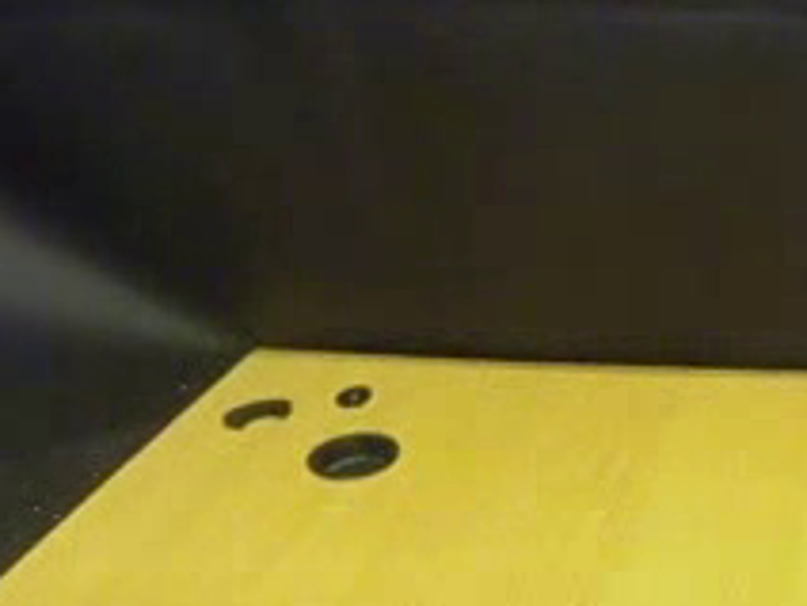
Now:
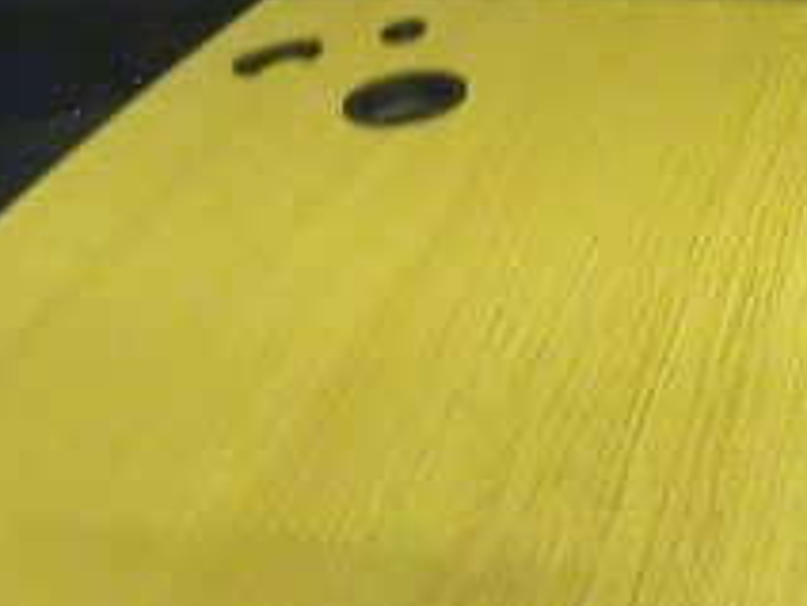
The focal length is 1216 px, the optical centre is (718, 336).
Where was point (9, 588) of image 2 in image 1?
out of view
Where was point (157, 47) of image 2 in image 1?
[165, 394]
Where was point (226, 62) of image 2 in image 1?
[219, 415]
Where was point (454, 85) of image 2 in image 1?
[391, 446]
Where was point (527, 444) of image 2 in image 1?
out of view
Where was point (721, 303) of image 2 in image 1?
out of view
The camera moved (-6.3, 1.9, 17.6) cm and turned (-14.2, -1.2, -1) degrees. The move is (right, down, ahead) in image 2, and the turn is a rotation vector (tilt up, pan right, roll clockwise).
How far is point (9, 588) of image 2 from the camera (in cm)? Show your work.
Match in image 1: out of view, so can't triangulate
Depth by eye ≈ 27.5 cm
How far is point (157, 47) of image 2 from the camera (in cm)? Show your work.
Match in image 1: (165, 394)
Lens distortion: too large to triangulate
Depth by eye ≈ 59.3 cm
